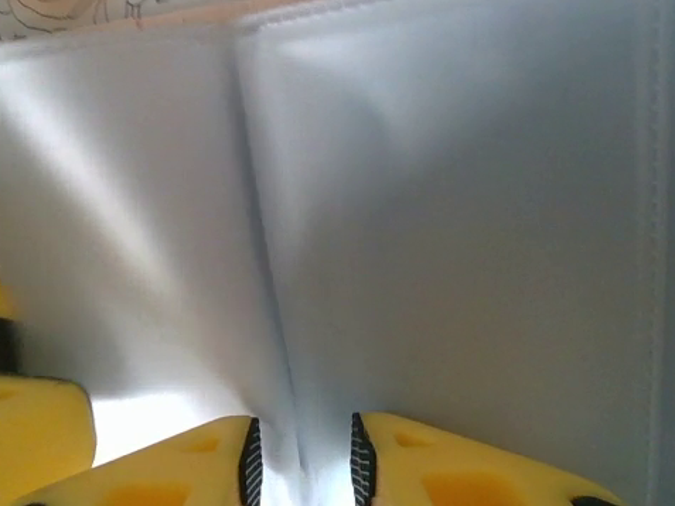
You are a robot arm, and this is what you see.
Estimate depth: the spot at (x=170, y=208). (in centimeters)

10.1

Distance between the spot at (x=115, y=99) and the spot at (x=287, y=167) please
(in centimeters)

3.7

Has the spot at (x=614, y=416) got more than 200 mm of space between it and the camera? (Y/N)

N.

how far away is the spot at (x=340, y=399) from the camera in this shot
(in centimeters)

10.0

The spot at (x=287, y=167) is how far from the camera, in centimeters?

8.9

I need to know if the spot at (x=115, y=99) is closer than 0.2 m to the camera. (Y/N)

Y.

